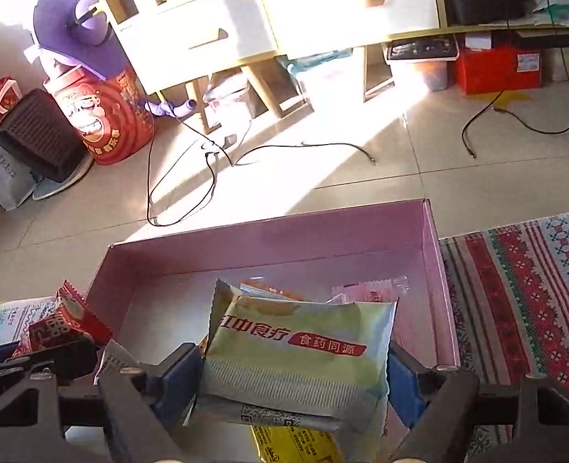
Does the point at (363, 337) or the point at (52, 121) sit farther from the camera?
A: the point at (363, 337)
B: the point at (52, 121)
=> B
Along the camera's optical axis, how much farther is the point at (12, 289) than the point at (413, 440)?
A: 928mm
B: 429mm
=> A
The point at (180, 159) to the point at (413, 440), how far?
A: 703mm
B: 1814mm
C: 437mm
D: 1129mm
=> D
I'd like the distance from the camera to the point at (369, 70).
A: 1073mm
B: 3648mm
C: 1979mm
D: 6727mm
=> A
